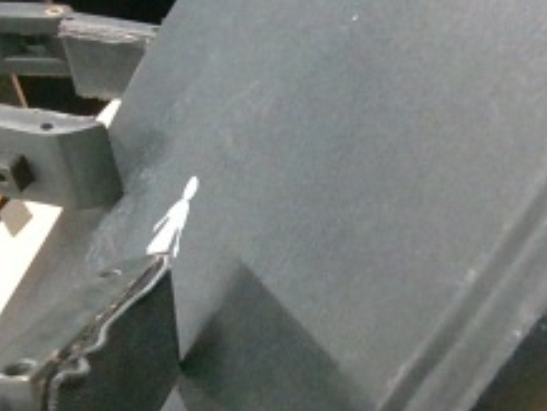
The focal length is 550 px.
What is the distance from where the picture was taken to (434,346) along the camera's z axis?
0.205 feet

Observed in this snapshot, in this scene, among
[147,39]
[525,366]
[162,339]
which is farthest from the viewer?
[147,39]

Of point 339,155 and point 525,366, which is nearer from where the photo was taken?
point 525,366

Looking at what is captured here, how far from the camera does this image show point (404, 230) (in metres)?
0.07

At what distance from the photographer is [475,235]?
2.51 inches

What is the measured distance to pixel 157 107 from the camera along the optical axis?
15.3 centimetres

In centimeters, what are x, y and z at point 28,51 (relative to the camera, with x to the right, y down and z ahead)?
(-8.0, -5.1, 20.1)

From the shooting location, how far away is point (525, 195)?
0.197ft

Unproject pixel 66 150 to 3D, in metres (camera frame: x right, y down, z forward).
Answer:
(-0.046, -0.012, 0.135)

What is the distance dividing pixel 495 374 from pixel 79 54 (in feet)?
0.56

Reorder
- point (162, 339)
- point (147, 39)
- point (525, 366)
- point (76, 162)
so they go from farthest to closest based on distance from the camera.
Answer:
point (147, 39)
point (76, 162)
point (162, 339)
point (525, 366)

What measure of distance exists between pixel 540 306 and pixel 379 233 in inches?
1.01

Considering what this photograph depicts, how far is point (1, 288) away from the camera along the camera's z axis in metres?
0.38

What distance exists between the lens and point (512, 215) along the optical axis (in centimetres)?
6.1

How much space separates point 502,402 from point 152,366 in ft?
0.16

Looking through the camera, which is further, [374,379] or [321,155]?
[321,155]

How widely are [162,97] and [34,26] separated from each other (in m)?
0.07

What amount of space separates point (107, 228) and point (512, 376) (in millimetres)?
115

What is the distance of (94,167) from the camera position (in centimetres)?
13.9

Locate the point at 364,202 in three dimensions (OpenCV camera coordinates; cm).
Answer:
(1.3, 0.0, 8.0)

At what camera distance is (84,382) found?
0.220 feet

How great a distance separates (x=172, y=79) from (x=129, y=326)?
3.47 inches

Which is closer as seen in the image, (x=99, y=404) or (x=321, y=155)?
(x=99, y=404)
